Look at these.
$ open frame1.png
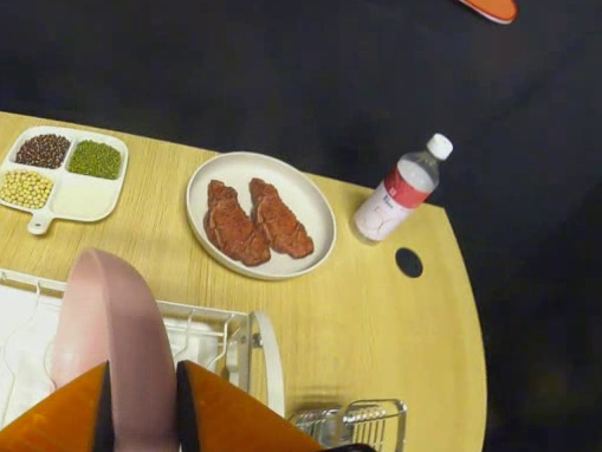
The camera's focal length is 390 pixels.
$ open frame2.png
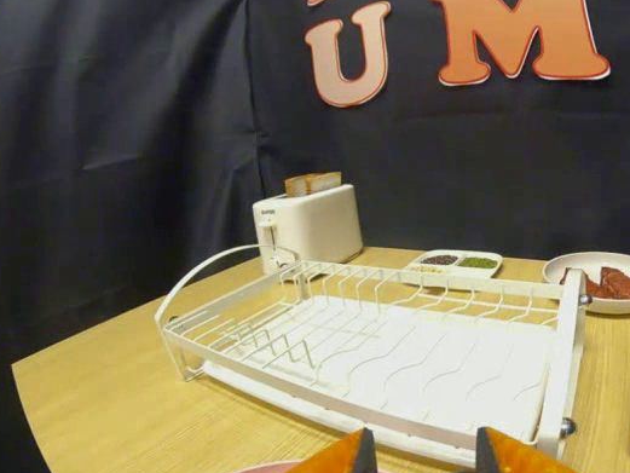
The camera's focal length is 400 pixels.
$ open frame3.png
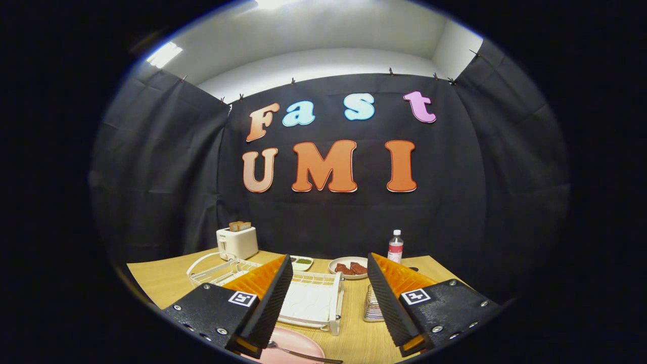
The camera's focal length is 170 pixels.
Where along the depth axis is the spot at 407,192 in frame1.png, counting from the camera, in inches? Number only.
18.4
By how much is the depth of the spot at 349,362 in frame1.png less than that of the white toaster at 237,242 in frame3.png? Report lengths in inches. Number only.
6.2
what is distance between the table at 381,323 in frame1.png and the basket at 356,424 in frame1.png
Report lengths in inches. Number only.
6.5
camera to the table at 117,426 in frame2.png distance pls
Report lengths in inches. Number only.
12.5
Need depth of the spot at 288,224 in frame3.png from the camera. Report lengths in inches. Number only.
33.6
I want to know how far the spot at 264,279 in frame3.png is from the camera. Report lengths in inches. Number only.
3.6
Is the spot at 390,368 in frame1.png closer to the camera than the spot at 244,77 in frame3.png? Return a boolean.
True
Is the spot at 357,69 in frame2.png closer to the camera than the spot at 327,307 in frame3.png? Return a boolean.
False
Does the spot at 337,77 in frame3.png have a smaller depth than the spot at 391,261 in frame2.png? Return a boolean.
False
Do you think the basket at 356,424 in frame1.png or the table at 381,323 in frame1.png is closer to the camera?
basket
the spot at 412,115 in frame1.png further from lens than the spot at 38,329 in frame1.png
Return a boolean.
True
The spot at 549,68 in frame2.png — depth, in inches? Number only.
22.5
